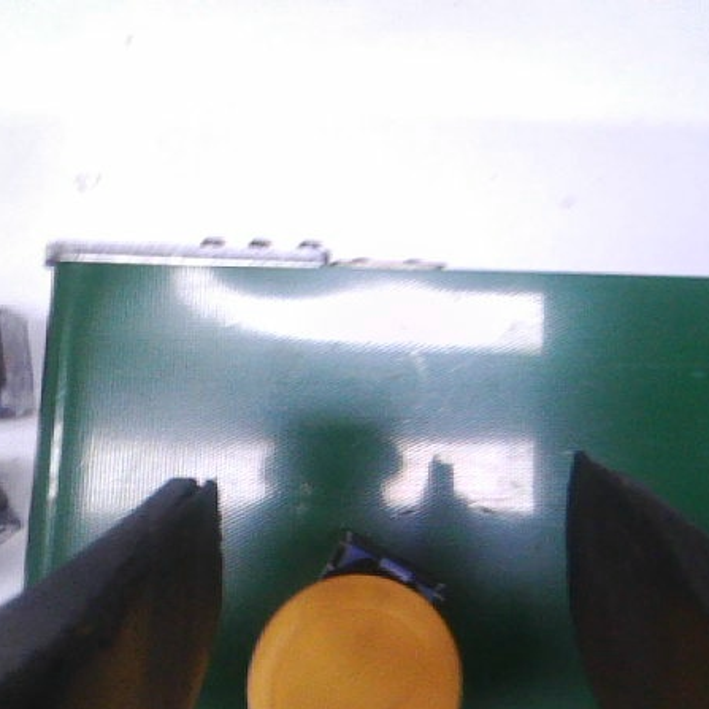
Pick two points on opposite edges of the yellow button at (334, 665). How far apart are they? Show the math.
Real size ≈ 4.1 cm
Edge pixels: (252, 660), (461, 673)
Size in the image = sqrt((461 - 252)^2 + (673 - 660)^2) = 209 px
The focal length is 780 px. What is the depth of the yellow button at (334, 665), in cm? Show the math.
Depth = focal length * real size / size in the image = 780 * 4.1 / 209 = 15.3 cm
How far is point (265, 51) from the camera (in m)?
0.30
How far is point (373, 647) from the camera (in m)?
0.15
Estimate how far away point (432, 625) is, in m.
0.16
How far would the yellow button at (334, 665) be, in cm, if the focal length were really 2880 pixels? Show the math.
Depth = focal length * real size / size in the image = 2880 * 4.1 / 209 = 56.5 cm
